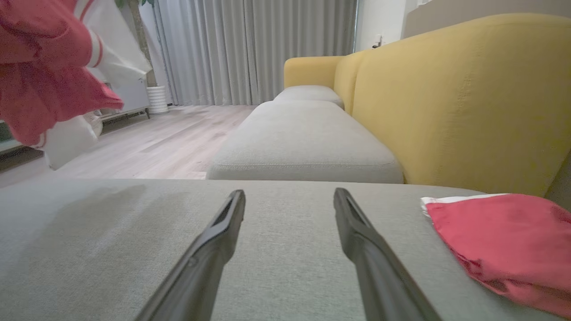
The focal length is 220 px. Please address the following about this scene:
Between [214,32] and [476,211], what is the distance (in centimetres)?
389.2

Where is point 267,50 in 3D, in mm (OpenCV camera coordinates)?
(-274, -1908, 3257)

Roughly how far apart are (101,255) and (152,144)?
6.178 ft

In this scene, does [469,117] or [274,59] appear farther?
[274,59]

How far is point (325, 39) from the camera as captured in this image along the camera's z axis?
3128 millimetres

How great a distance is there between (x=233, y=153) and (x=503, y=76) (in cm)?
63.2

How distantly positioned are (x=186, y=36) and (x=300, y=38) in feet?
5.642

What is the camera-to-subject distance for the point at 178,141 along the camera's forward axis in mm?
1925

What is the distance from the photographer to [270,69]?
336.7 centimetres

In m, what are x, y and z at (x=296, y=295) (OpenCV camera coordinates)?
(0.010, 0.105, 0.198)

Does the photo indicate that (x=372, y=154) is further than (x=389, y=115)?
No

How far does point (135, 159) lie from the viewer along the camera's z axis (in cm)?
155.0

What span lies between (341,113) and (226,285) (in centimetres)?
102.8

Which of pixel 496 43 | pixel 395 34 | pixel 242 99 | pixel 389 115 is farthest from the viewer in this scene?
pixel 242 99

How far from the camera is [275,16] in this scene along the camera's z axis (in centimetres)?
305.9

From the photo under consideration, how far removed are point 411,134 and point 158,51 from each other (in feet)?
13.199

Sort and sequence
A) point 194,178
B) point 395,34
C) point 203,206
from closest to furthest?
point 203,206, point 194,178, point 395,34

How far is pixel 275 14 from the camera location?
304.6cm

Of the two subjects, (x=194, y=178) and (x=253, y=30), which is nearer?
(x=194, y=178)

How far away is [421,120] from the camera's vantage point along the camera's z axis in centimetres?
56.3

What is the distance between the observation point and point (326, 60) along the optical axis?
2496 mm

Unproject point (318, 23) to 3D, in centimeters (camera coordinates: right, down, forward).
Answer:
(46.1, -217.7, 304.4)

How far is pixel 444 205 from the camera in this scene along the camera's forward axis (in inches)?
11.46
